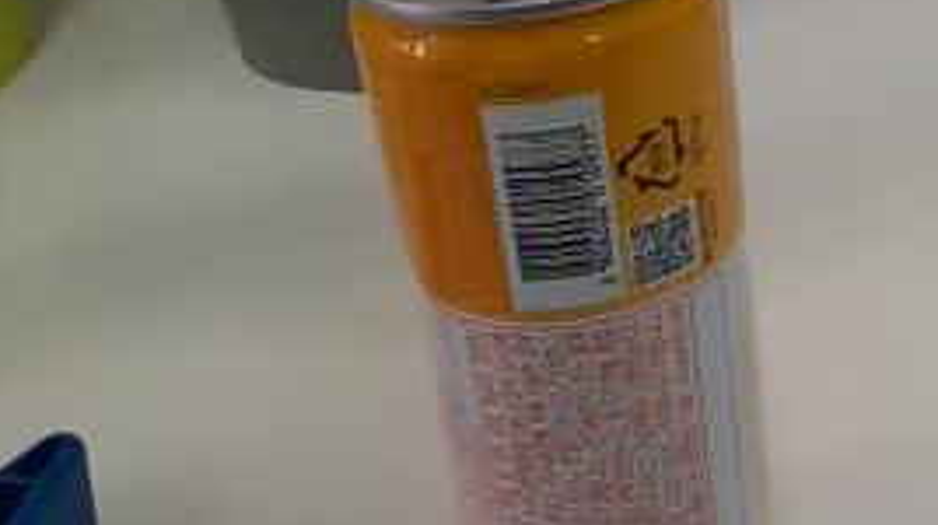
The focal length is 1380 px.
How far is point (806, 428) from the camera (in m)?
0.29
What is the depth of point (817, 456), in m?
0.28
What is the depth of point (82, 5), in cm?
59.7
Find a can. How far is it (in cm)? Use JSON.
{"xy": [554, 117], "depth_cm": 17.1}
